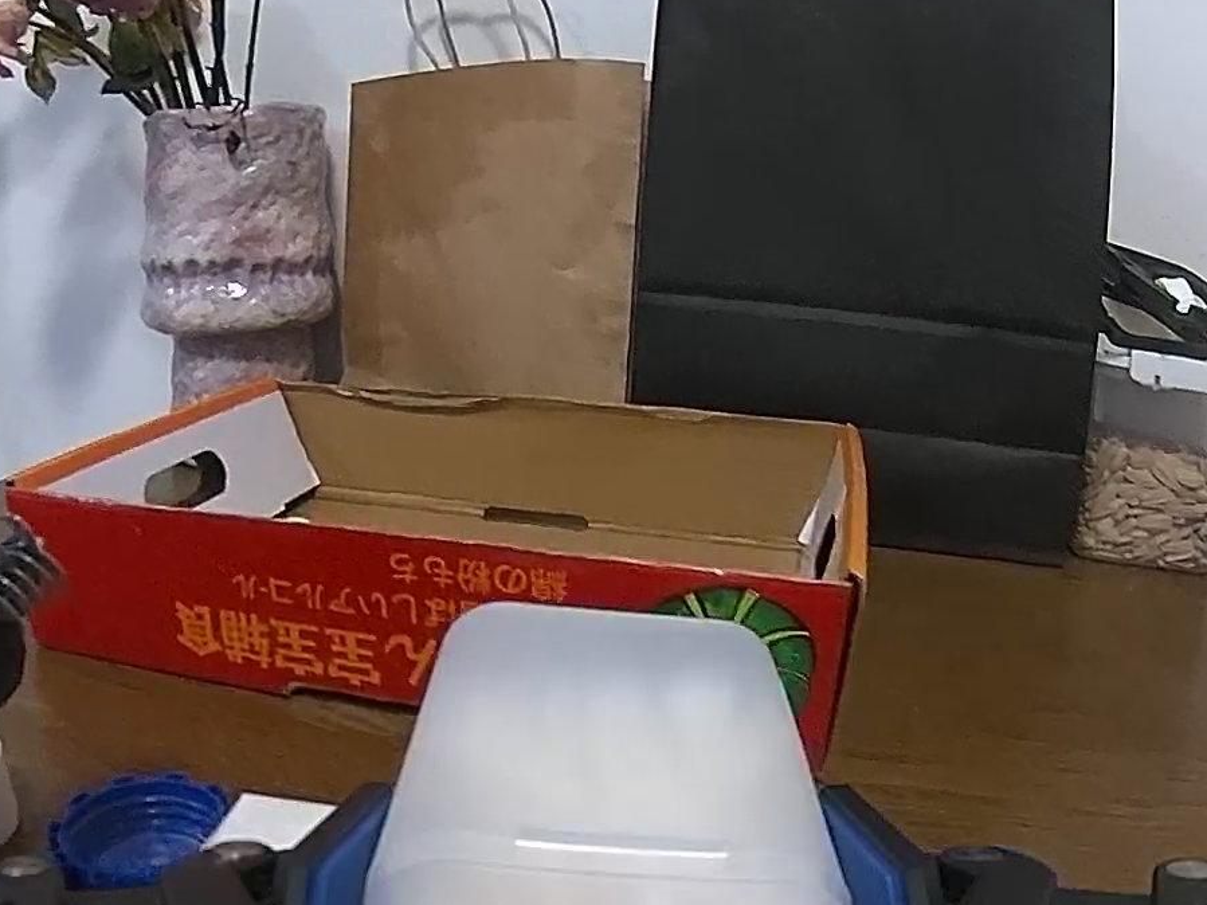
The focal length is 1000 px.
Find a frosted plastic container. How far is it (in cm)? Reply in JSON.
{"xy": [602, 886], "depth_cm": 10.4}
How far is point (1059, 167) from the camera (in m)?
0.45
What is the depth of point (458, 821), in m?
0.11
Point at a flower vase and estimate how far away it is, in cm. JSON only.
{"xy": [236, 183], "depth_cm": 55.0}
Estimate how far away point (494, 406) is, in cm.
52.8
